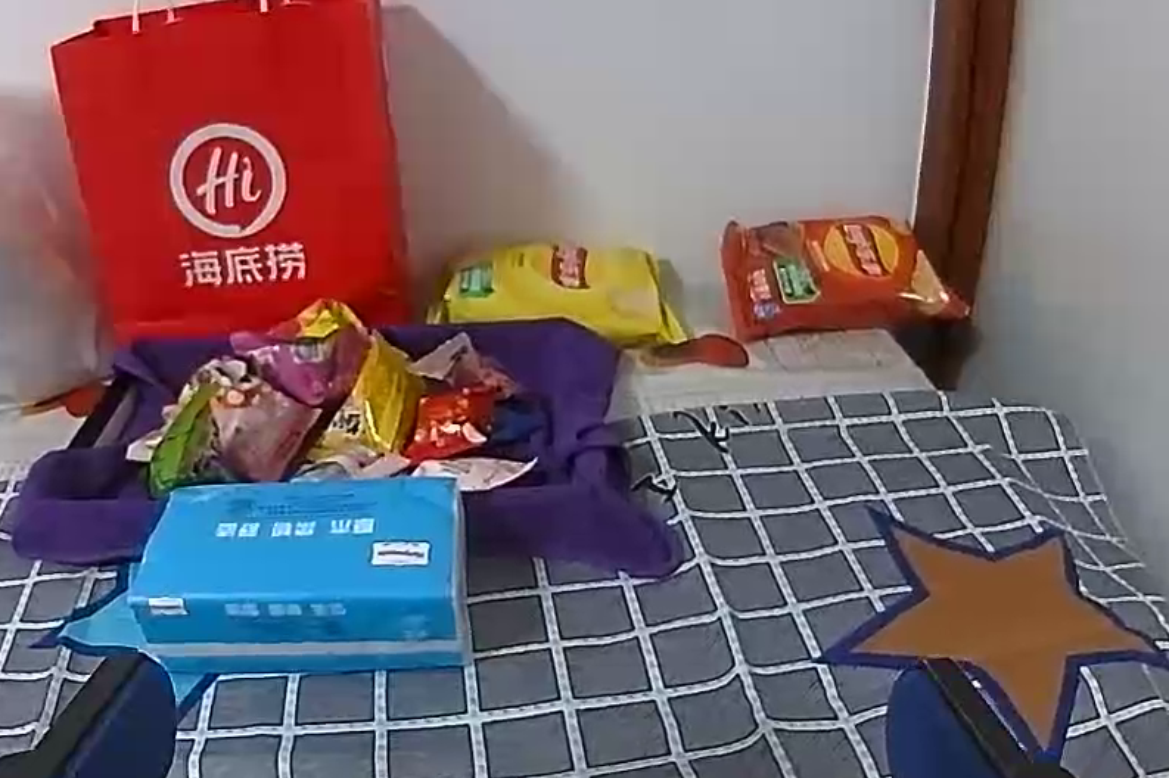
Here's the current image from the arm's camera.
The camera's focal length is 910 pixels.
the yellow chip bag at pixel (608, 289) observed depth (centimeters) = 69.1
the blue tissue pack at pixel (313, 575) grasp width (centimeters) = 9.3
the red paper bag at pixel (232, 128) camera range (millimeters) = 575
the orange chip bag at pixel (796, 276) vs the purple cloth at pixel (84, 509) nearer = purple cloth
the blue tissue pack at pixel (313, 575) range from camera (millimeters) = 398
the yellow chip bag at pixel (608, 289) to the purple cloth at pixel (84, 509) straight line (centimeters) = 40.9
